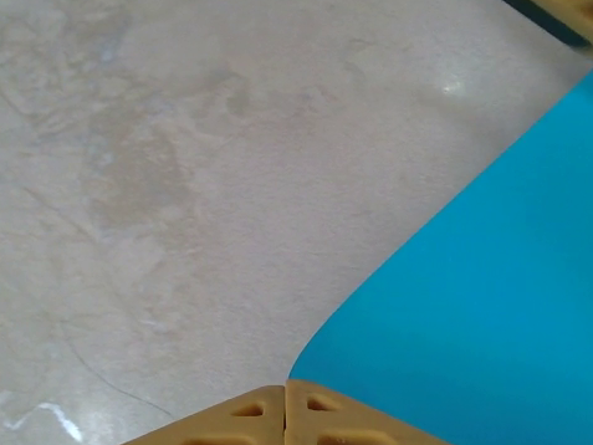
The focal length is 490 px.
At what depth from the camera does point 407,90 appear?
19.5cm

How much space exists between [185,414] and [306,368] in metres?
0.04

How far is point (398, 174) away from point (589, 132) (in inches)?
2.49

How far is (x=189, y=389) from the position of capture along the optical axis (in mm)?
154

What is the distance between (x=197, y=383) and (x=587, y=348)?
11.5cm

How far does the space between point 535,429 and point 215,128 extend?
0.15 m

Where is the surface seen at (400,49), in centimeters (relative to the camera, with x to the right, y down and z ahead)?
(4.3, -7.2, 20.5)

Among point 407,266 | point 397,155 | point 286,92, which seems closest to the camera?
point 407,266

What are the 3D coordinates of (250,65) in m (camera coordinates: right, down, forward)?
(-0.020, -0.070, 0.217)

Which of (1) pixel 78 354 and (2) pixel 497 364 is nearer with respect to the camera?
(2) pixel 497 364

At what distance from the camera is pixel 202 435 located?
0.07 m

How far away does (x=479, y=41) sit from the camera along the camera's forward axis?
0.20 meters

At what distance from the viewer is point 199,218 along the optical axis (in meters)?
0.18

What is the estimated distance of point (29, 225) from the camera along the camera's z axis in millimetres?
197

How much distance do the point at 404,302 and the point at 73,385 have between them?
11.3 centimetres

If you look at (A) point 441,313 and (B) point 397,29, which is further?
(B) point 397,29

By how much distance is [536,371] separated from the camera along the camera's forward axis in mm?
135

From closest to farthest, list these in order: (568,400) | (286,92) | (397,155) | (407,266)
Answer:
(568,400) → (407,266) → (397,155) → (286,92)

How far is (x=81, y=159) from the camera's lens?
0.685ft

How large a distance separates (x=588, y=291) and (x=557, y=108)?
65 mm

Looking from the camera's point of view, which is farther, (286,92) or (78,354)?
(286,92)

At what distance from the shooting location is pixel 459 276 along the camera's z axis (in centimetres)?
15.0

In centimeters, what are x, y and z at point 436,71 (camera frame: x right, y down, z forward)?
(5.6, -6.0, 19.7)
